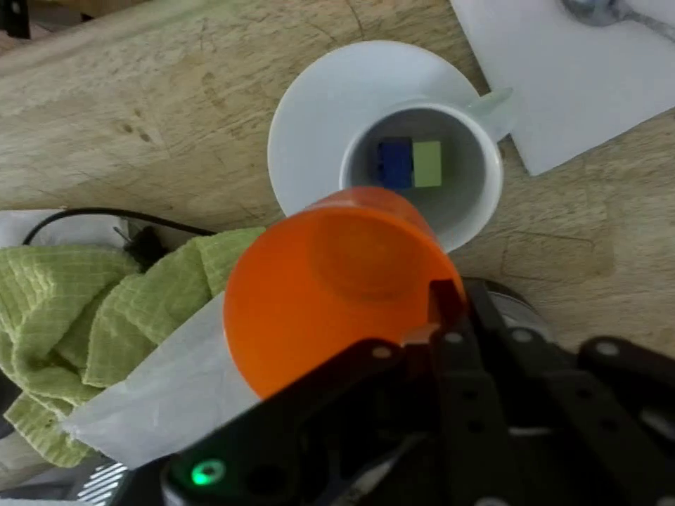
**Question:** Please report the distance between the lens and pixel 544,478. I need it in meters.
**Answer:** 0.083

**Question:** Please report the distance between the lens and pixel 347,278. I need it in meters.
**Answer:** 0.221

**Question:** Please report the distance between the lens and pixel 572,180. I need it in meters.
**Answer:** 0.396

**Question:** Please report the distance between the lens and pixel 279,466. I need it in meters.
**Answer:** 0.088

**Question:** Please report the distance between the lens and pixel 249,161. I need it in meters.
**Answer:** 0.419

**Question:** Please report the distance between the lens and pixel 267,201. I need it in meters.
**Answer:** 0.431

